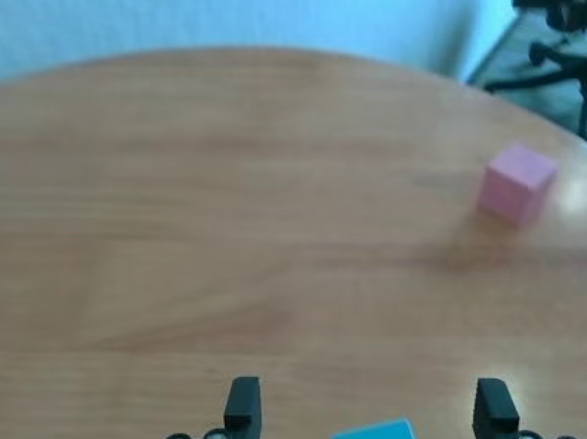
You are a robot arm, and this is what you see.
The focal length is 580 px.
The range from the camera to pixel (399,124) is 41cm.
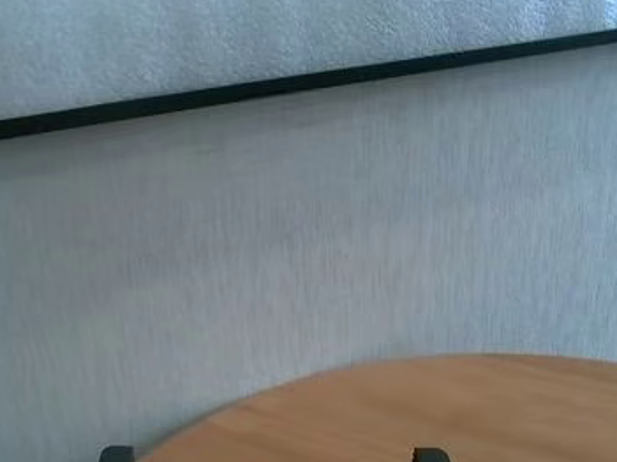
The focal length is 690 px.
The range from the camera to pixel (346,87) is 53cm.
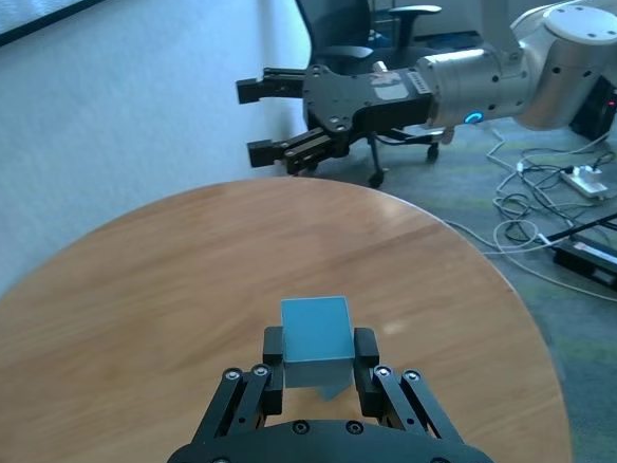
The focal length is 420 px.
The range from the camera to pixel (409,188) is 182cm.
